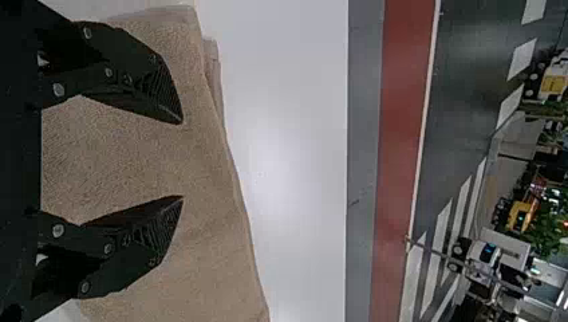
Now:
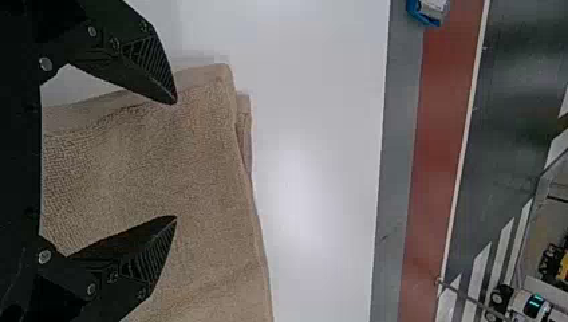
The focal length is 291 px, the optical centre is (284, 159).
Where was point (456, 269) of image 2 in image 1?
[421, 226]
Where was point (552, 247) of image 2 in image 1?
[503, 200]
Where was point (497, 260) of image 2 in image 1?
[457, 216]
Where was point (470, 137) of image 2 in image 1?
[431, 101]
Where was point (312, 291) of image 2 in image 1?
[292, 240]
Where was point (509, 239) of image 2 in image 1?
[467, 196]
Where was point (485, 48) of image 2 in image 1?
[442, 13]
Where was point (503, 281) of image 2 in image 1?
[462, 234]
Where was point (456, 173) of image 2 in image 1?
[419, 137]
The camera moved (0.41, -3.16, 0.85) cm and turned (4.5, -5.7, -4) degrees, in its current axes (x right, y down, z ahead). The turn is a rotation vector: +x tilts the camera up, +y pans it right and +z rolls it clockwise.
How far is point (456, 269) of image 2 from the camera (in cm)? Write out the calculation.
Same point in image 1: (421, 226)
Lens distortion: small
With the camera's turn undone = (421, 226) rotated by (-4.5, 5.7, 4) degrees = (456, 266)
Shift in y = 266 − 269 = -3 px, too small to triangulate
Depth by eye ≈ 343.0 cm
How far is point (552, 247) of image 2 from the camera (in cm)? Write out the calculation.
Same point in image 1: (503, 200)
Lens distortion: small
With the camera's turn undone = (503, 200) rotated by (-4.5, 5.7, 4) degrees = (552, 246)
Shift in y = 246 − 247 = -1 px, too small to triangulate
Depth by eye ≈ 712.3 cm
